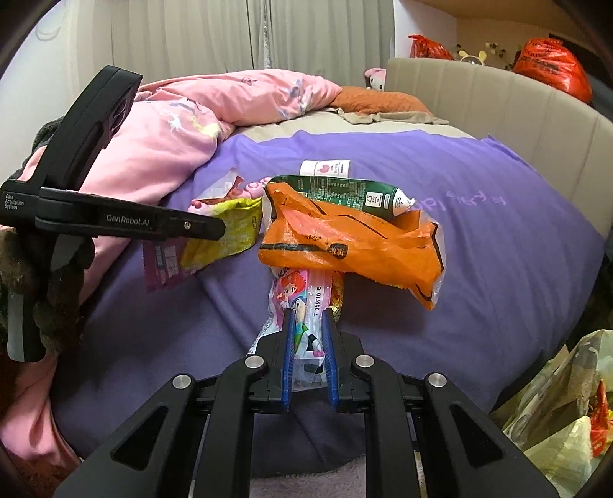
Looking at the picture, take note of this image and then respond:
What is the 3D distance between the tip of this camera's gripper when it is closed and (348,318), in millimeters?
52

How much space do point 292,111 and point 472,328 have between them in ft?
2.694

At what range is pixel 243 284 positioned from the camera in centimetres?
19.8

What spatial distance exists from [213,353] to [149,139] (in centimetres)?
33.5

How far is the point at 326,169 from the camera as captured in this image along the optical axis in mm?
296

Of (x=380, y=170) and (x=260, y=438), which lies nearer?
(x=260, y=438)

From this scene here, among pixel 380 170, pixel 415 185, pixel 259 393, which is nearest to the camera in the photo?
pixel 259 393

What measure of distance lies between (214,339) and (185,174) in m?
0.324

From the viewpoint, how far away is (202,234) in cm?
17.1

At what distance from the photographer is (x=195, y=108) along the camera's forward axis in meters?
0.414

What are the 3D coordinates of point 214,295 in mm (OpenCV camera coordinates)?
(-76, 32, 183)

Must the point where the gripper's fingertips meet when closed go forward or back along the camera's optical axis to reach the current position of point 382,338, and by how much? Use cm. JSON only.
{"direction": "forward", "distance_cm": 2.7}

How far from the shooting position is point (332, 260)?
134 millimetres

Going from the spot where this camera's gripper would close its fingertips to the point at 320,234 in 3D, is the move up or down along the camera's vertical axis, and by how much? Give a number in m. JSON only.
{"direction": "up", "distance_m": 0.050}

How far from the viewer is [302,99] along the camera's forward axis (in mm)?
719

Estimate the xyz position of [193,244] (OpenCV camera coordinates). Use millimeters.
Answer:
(-97, -10, 187)

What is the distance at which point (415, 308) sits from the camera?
17.2 cm

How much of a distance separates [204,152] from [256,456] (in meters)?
0.495

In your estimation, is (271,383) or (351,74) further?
(351,74)

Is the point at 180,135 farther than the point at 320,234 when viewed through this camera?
Yes

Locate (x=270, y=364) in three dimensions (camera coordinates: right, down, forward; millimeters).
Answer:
(-13, 39, 79)

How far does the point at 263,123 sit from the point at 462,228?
2.236ft

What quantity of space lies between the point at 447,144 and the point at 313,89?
0.538m

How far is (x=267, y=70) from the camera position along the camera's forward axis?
66.3 centimetres

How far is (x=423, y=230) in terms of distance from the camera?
13.5cm

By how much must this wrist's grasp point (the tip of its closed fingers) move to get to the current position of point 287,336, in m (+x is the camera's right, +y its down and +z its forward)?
(-0.009, -0.002, -0.032)

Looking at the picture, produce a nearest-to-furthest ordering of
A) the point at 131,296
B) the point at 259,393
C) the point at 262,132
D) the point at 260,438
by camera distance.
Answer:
the point at 259,393 < the point at 260,438 < the point at 131,296 < the point at 262,132
